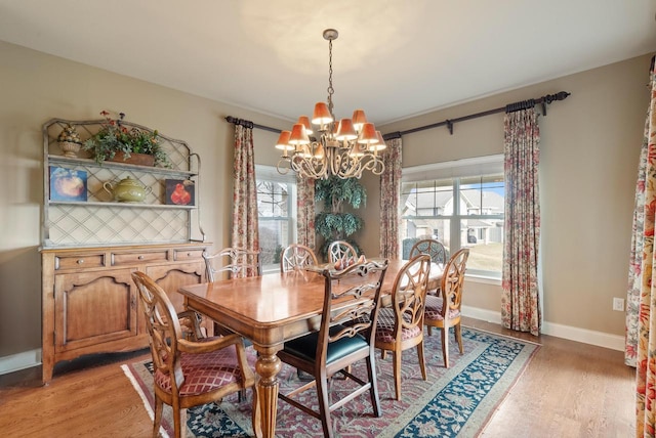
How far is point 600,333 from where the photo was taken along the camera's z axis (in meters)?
3.03

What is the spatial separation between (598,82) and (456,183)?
5.54 feet

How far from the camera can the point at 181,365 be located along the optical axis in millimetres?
1658

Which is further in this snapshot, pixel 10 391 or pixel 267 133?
pixel 267 133

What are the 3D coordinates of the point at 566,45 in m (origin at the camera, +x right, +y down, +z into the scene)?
(2.06, -1.50, 2.67)

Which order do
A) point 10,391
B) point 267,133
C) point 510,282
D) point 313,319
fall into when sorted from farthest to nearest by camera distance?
1. point 267,133
2. point 510,282
3. point 10,391
4. point 313,319

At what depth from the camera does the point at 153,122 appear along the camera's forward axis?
3342 mm

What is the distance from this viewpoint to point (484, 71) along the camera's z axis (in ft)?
10.2

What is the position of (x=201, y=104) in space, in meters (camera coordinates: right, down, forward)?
(-1.52, -1.37, 3.71)

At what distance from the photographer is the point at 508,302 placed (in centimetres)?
345

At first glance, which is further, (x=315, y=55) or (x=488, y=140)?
(x=488, y=140)

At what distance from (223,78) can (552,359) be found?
417 cm

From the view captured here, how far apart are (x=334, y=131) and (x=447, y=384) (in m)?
2.10

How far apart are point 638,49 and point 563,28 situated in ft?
3.14

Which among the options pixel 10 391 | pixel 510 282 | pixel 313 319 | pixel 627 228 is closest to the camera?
pixel 313 319

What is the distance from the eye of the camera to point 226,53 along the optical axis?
2783 mm

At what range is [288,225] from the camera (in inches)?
189

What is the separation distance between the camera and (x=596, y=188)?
3.05 m

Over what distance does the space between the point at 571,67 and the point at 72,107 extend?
190 inches

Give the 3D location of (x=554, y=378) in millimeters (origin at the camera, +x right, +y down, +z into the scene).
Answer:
(1766, 1246, 2418)

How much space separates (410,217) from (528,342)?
2112mm

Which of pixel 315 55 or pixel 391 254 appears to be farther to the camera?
pixel 391 254

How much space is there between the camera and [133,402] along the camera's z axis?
213cm
